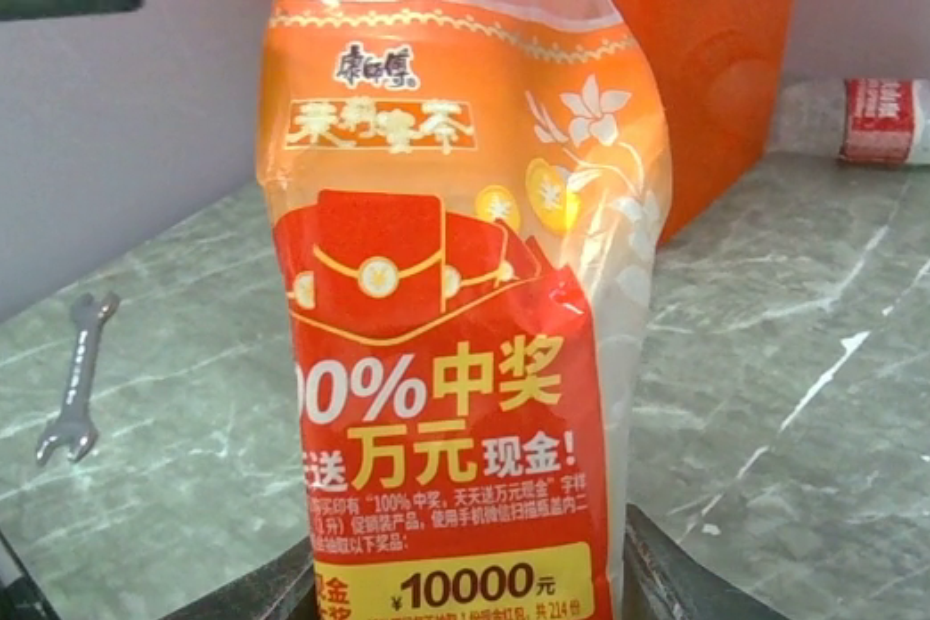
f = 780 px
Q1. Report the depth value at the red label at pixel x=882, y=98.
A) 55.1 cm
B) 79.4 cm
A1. A)

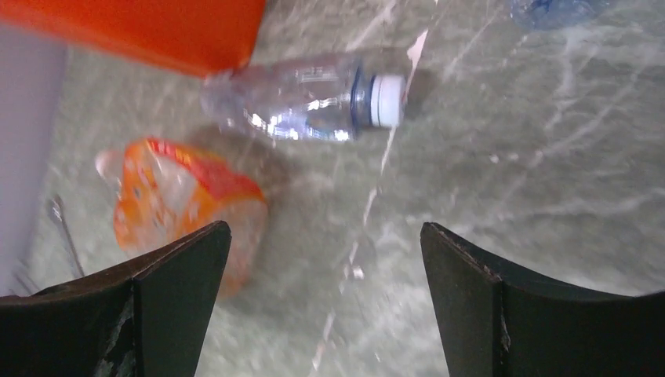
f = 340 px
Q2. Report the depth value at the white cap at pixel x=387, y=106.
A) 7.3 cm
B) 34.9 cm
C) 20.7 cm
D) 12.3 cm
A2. C)

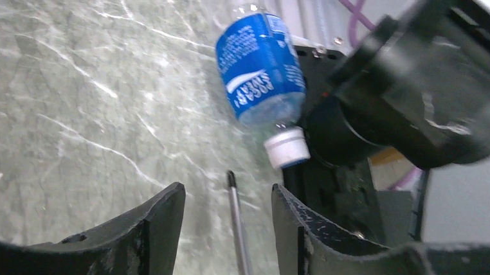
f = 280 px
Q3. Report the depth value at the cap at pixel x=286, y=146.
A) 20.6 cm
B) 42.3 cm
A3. A)

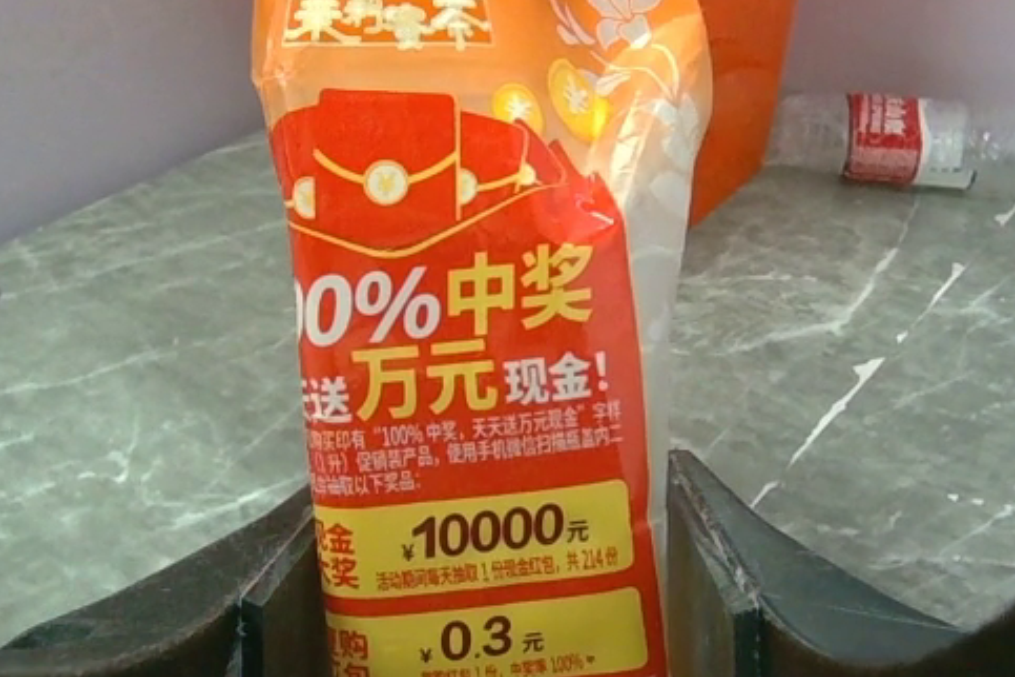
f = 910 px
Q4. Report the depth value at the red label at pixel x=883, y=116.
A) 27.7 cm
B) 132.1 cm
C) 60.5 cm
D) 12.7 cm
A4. C)

